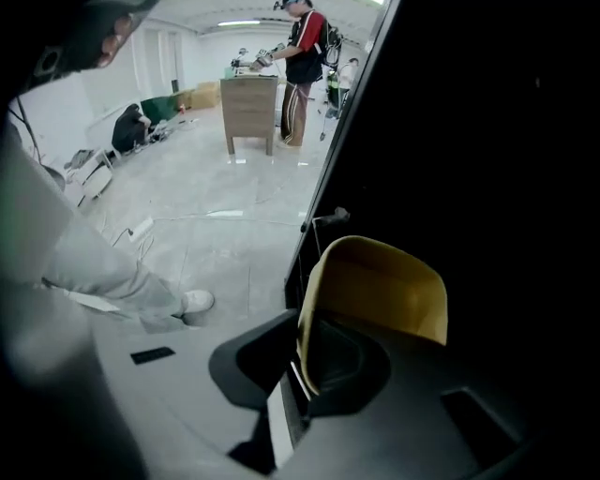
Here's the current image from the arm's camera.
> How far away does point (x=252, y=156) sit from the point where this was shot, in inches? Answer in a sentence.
From the viewpoint of this photo, point (x=252, y=156) is 48.2 in away.
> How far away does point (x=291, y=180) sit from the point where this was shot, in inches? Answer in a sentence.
From the viewpoint of this photo, point (x=291, y=180) is 44.5 in away.
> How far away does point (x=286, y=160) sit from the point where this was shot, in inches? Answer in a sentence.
From the viewpoint of this photo, point (x=286, y=160) is 49.6 in away.
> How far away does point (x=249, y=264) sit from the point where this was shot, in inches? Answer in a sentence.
From the viewpoint of this photo, point (x=249, y=264) is 29.6 in away.
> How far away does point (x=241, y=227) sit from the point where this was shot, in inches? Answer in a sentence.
From the viewpoint of this photo, point (x=241, y=227) is 33.6 in away.
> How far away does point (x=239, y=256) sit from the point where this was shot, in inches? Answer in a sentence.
From the viewpoint of this photo, point (x=239, y=256) is 30.1 in away.
